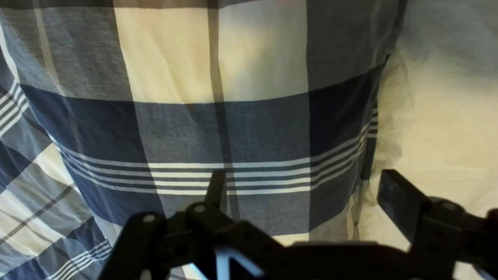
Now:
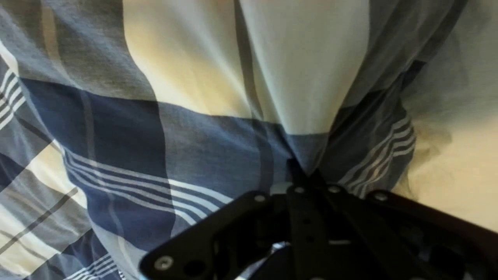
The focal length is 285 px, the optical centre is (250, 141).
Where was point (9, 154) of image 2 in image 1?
[18, 149]
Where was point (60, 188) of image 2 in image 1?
[64, 180]
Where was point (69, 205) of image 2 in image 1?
[72, 195]
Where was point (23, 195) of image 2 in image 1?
[30, 185]
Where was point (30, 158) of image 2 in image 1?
[37, 153]
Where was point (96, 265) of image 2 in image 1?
[97, 249]
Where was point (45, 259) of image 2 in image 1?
[51, 242]
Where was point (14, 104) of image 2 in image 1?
[22, 105]
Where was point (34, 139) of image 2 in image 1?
[40, 137]
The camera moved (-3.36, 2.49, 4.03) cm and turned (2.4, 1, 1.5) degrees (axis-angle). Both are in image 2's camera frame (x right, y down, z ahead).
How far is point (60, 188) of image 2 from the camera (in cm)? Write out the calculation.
In image 1: (64, 180)
Lens distortion: small
With the camera's turn undone = (64, 180) rotated by (-2.4, -1, -1.5) degrees = (57, 198)
Parallax in y = 198 − 188 = 10 px
Pixels from centre = 198 − 141 = 57 px
Depth = (focal length × move down − pixels from centre × move ahead) ÷ parallax = (285 × 2.49 − 57 × 4.03) ÷ 10 = (709.65 − 229.71) ÷ 10 = 479.94 ÷ 10 = 48.0 cm
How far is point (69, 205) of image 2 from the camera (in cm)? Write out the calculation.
In image 1: (72, 195)
Lens distortion: small
With the camera's turn undone = (72, 195) rotated by (-2.4, -1, -1.5) degrees = (65, 213)
Parallax in y = 213 − 205 = 8 px, too small to triangulate
Depth by eye ≈ 51.8 cm
